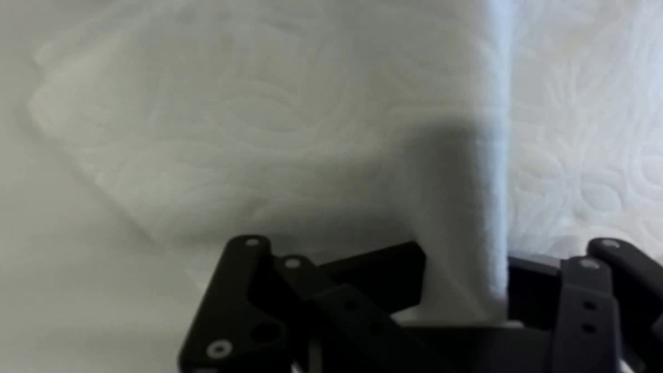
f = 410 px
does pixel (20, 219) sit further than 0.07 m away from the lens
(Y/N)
Y

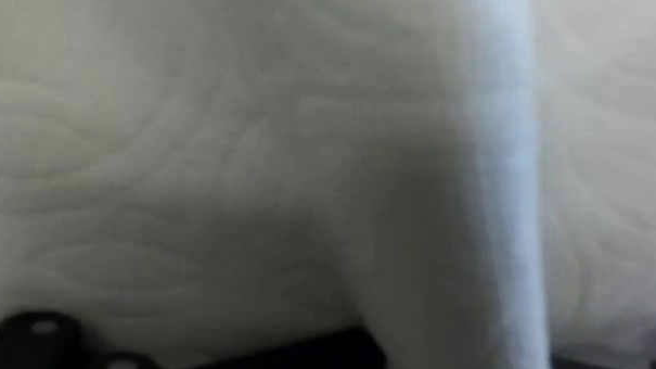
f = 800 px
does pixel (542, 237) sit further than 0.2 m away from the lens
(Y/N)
N

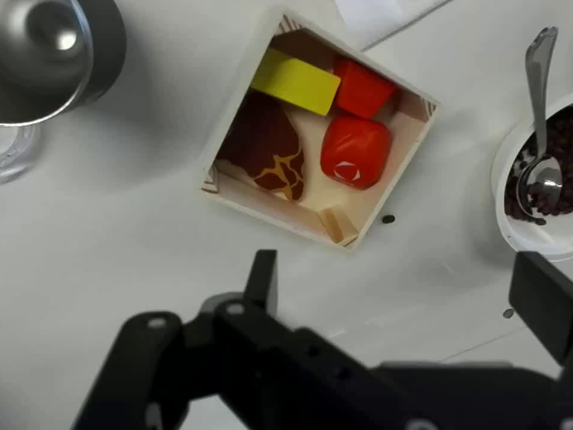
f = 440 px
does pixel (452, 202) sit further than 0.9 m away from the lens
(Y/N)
N

